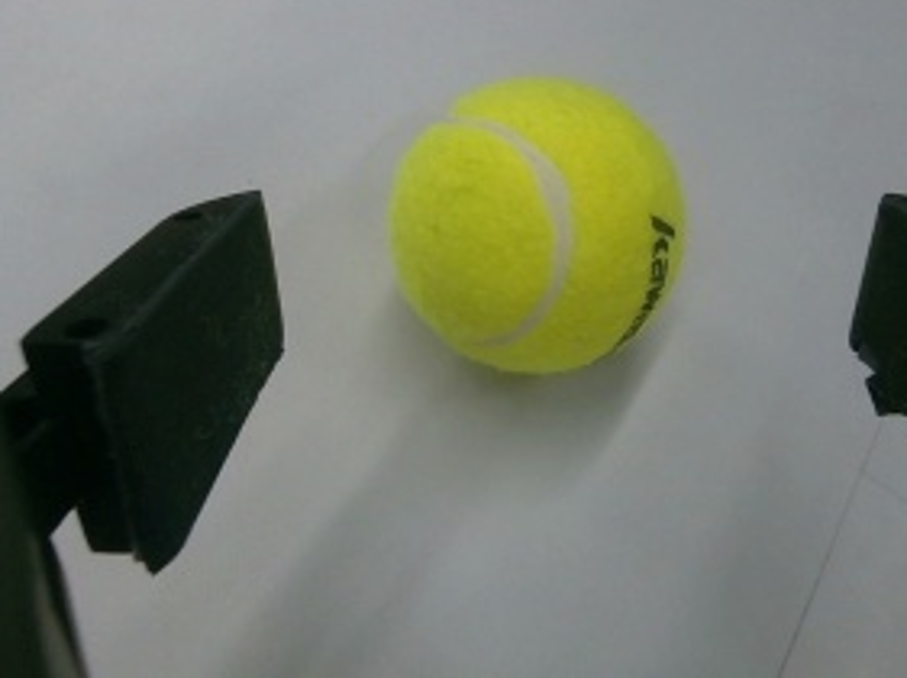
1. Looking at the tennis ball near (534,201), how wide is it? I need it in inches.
2.4
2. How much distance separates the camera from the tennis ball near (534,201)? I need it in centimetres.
13.1
